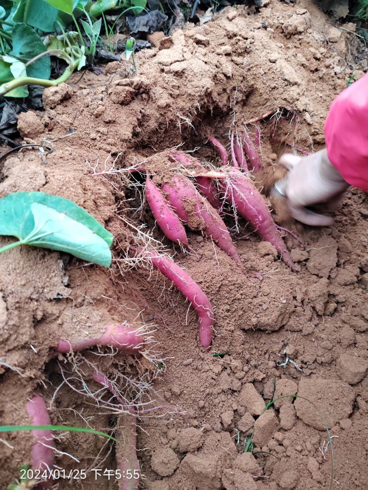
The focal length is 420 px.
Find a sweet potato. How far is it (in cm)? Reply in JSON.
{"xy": [255, 210], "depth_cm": 60.8}
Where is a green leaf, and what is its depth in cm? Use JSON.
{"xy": [66, 235], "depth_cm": 44.6}
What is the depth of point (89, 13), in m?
0.636
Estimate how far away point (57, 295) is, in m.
0.464
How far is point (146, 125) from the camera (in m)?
0.589
